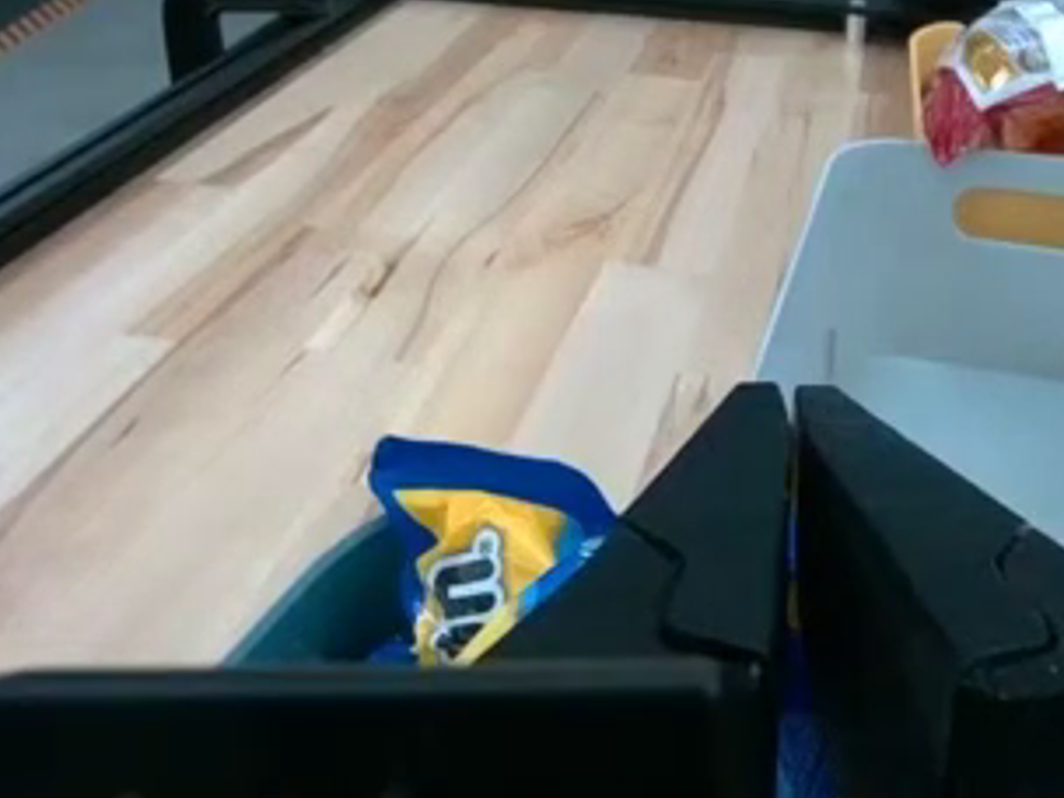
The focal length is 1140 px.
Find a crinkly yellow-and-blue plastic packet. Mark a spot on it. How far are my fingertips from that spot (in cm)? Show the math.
Where the fingertips would meet: at (787, 439), depth: about 11.0 cm
Crinkly yellow-and-blue plastic packet: at (505, 516), depth: about 19.9 cm
Ahead = object depth - fingertip depth = 19.9 - 11.0 = 8.9 cm
Right of the fingertips: about -4.1 cm
Down from the fingertips: about 2.9 cm
Straight-line distance = sqrt(ahead^2 + right^2 + down^2) = sqrt(8.9^2 + (-4.1)^2 + 2.9^2) = 10.2 cm
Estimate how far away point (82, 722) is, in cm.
3.5
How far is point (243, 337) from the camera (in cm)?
42.3
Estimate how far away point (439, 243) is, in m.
0.49
